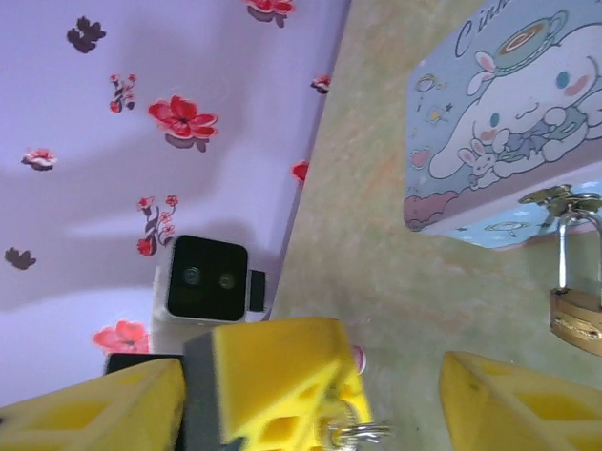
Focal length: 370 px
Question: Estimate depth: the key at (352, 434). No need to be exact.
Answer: 11 cm.

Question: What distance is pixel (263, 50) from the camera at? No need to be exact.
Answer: 69 cm, roughly.

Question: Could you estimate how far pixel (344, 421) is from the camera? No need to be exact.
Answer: Maybe 11 cm.

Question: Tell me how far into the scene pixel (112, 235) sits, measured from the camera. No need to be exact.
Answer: Maybe 63 cm.

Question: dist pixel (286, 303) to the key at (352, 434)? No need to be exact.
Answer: That's roughly 50 cm.

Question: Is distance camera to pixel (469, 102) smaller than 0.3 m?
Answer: yep

